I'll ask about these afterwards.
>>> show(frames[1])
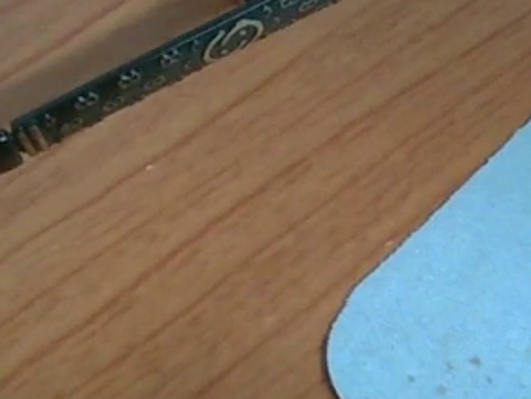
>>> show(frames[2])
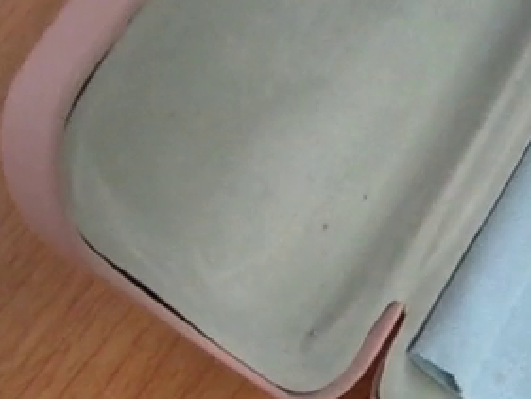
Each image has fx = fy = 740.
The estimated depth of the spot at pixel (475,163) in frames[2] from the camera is 13.7 centimeters.
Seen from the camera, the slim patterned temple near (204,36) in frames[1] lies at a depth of 8.7 centimeters.
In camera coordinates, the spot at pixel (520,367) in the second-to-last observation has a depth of 11.8 centimeters.
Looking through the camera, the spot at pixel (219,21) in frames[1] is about 8.7 centimeters away.
